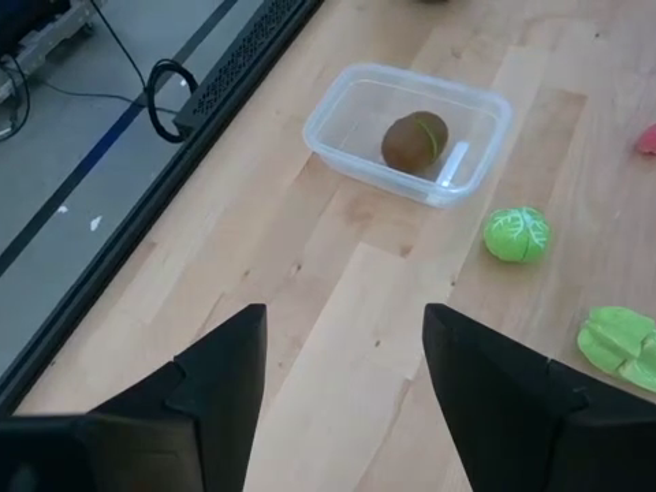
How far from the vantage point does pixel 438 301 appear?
381mm

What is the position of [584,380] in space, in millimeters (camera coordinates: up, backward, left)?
(-21, -69, -39)

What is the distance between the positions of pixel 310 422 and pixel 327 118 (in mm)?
285

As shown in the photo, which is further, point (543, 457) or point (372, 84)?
point (372, 84)

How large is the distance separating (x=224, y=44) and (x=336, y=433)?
6.259ft

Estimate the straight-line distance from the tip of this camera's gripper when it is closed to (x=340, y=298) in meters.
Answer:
0.284

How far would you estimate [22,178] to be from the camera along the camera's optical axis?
5.477 feet

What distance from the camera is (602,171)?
0.423 metres

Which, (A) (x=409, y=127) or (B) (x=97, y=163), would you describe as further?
(B) (x=97, y=163)

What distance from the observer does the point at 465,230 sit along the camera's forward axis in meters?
0.410

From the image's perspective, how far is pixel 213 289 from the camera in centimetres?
41.2

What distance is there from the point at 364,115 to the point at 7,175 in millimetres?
1787

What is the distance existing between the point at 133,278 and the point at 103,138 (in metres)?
1.530

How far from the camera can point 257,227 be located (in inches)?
17.27

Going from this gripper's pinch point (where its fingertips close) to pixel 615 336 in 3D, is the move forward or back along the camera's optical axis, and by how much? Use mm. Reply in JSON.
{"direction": "forward", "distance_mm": 200}

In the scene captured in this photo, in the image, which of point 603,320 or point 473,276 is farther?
point 473,276

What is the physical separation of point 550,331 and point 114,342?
0.378 meters

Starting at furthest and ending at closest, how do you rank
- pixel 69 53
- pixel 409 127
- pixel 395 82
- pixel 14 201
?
pixel 69 53
pixel 14 201
pixel 395 82
pixel 409 127

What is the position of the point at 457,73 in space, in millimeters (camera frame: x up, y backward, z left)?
(195, -505, -145)

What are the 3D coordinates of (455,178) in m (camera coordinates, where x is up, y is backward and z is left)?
(0.066, -0.436, -0.123)

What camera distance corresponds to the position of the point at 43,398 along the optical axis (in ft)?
1.256

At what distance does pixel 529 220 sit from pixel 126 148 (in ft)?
5.412

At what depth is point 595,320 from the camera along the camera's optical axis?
0.324 m

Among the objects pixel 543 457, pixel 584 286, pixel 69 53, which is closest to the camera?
pixel 543 457

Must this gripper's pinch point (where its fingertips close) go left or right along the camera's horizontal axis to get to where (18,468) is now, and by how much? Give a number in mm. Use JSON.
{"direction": "left", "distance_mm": 30}

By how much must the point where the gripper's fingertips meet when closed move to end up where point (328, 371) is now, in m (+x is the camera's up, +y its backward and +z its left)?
(-0.083, -0.254, 0.005)

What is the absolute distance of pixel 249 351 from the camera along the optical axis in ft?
0.272
